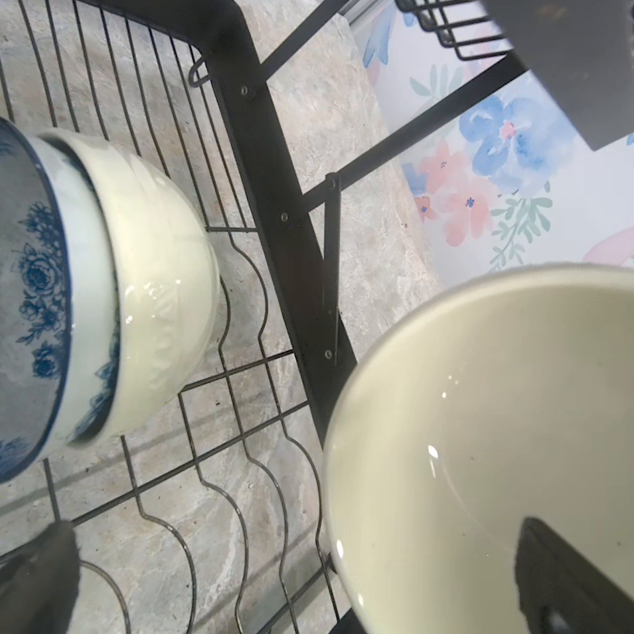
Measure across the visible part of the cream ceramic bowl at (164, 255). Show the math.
Actual size ≈ 8.6 cm
Edge pixels: (123, 153), (153, 412)
Size in the image = sqrt((153 - 123)^2 + (412 - 153)^2) = 261 px
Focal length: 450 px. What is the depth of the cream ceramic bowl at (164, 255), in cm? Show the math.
Distance from the camera = focal length * actual size / size in the image = 450 * 8.6 / 261 = 14.8 cm
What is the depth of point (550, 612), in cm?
8.1
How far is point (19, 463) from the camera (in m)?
0.137
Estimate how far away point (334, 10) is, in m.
0.274
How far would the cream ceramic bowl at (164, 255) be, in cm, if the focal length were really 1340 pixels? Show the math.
Distance from the camera = focal length * actual size / size in the image = 1340 * 8.6 / 261 = 44.2 cm
